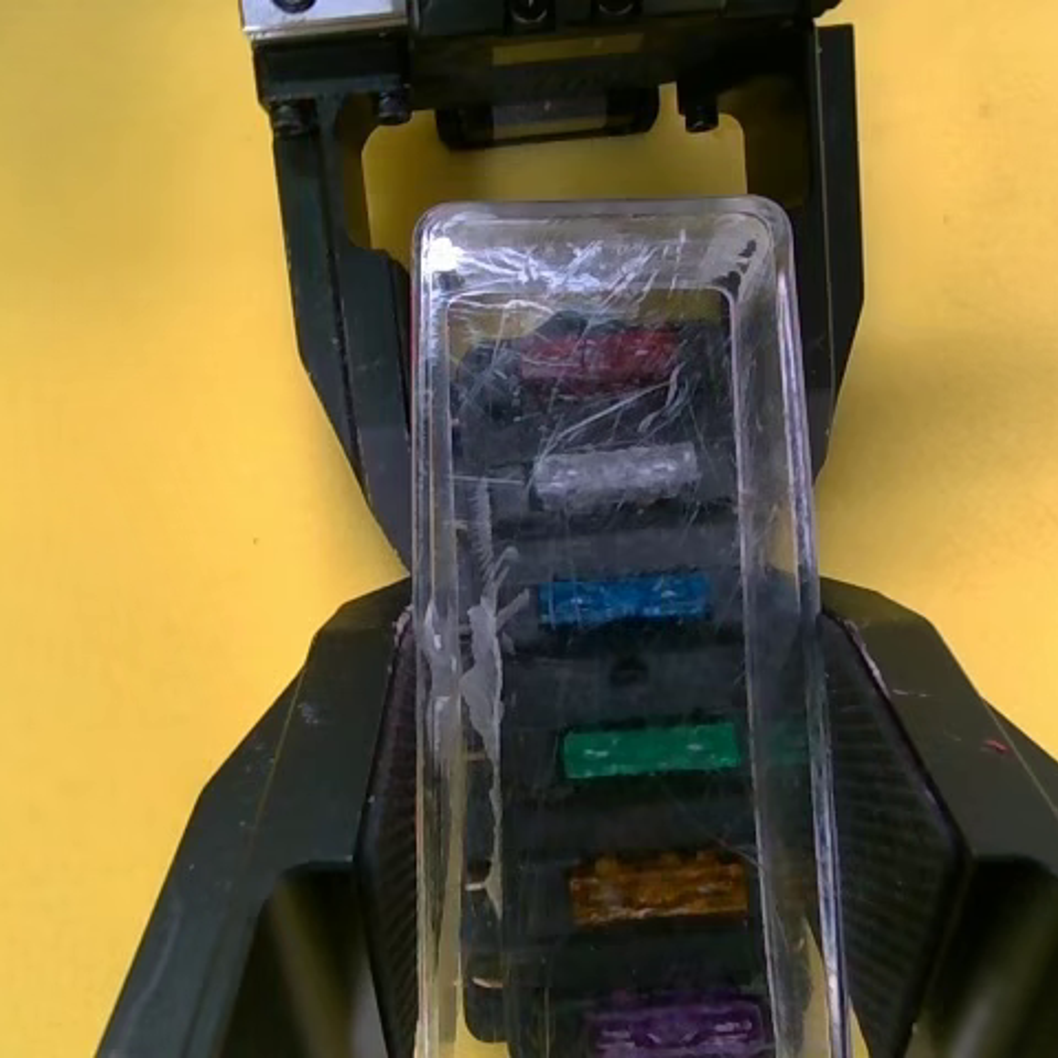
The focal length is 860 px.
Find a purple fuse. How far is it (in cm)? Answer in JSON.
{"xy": [675, 1023], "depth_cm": 8.9}
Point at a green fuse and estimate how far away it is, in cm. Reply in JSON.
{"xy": [688, 748], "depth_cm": 8.9}
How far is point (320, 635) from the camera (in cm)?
8.0
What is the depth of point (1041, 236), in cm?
14.3
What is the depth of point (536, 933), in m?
0.088
